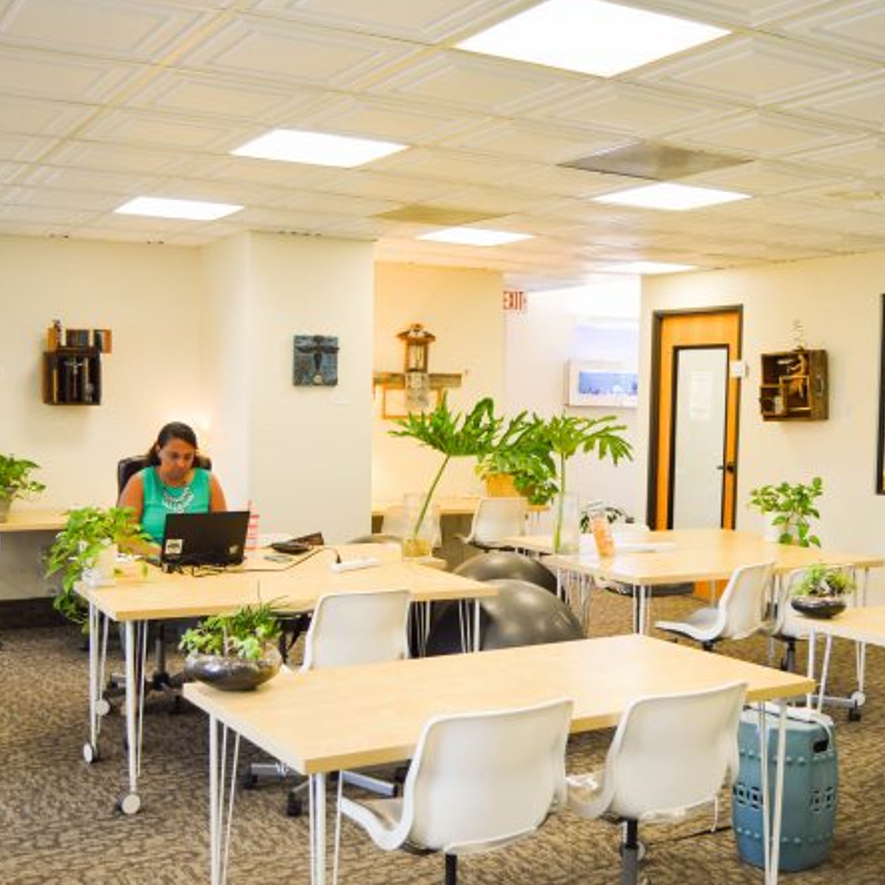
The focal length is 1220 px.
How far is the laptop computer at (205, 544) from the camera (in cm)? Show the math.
Endpoints: (160, 542), (247, 539)
True size ≈ 38.0 cm
Size in the image = √((247 − 160)² + (542 − 539)²) = 87 px
Distance = focal length × true size ÷ size in the image = 1220 × 38.0 ÷ 87 = 532.9 cm
